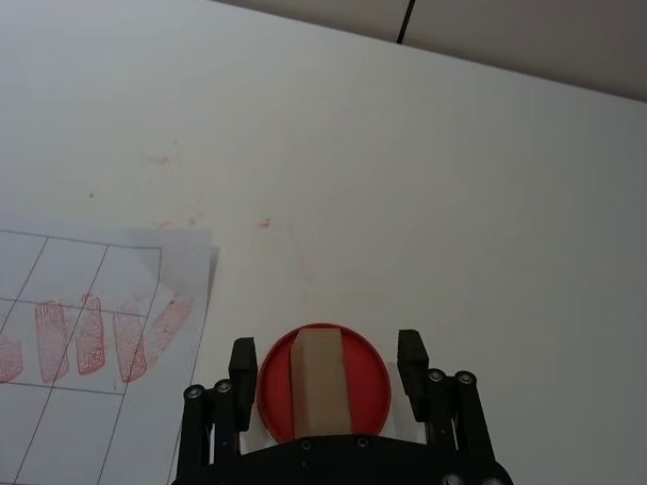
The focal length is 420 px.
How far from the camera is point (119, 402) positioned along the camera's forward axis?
0.645 ft

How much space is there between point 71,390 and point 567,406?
0.835 feet

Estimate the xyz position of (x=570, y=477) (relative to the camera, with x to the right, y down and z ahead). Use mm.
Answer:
(123, 117, 210)

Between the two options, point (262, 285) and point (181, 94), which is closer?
point (262, 285)

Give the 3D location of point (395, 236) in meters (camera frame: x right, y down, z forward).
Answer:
(0.045, -0.004, 0.265)

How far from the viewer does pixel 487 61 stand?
0.358 meters

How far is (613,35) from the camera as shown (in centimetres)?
32.2

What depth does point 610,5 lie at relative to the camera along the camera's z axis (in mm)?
306

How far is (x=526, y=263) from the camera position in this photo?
0.269 m

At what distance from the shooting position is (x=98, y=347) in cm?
20.7

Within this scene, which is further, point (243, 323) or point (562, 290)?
point (562, 290)

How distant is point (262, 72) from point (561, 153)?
229mm

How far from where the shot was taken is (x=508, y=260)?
268mm

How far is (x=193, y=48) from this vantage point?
30.9 cm

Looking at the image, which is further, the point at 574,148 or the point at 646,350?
the point at 574,148

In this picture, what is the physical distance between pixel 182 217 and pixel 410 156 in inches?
6.20

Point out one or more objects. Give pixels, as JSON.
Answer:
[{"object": "stamp", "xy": [319, 381]}]

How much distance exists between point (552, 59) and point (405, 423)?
31.3 cm
